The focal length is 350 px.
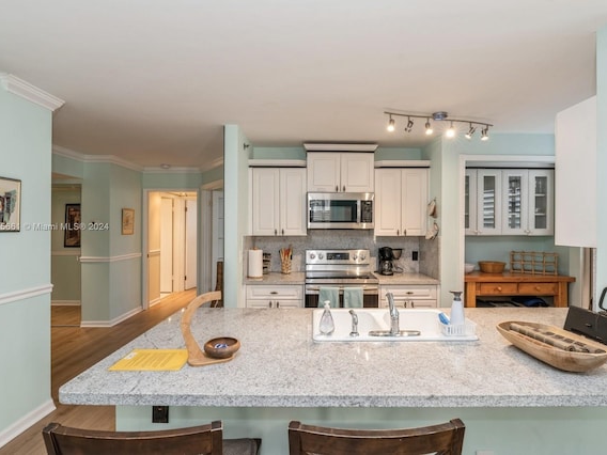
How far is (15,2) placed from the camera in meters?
1.57

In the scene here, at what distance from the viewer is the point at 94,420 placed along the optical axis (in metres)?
2.71

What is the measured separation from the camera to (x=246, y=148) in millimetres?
3822

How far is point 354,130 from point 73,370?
3.68 metres

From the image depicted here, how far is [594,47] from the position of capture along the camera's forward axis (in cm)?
187

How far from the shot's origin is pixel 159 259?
6.80 meters

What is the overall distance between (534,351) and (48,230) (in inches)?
128

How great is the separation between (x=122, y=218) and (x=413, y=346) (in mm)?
4884

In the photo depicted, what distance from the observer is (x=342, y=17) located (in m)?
1.63

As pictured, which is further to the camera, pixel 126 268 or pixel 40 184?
pixel 126 268

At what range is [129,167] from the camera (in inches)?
213

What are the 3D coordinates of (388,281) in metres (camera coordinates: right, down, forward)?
(0.90, 0.57, 3.71)

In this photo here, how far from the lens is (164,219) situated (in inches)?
289

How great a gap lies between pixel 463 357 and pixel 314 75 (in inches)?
71.5

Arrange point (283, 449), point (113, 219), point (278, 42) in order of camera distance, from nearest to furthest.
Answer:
1. point (283, 449)
2. point (278, 42)
3. point (113, 219)

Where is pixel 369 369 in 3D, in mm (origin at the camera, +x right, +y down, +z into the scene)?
(260, 556, 1380)

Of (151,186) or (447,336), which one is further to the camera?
(151,186)

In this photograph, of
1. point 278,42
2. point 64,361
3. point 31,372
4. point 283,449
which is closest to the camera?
point 283,449

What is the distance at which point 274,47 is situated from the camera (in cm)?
192

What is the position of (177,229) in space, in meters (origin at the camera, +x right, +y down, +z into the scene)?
(-2.67, 0.03, 7.63)

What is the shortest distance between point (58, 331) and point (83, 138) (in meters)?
2.68

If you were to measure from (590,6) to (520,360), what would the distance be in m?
1.58

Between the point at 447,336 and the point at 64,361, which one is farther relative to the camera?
the point at 64,361
